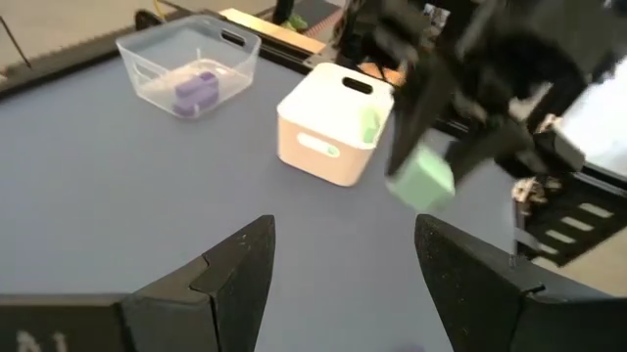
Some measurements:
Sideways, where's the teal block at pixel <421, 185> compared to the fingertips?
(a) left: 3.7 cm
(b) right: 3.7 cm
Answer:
(b) right: 3.7 cm
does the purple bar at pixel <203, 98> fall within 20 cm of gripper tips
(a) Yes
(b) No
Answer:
(b) No
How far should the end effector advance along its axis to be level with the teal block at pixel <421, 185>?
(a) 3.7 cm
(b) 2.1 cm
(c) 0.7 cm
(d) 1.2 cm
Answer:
(a) 3.7 cm
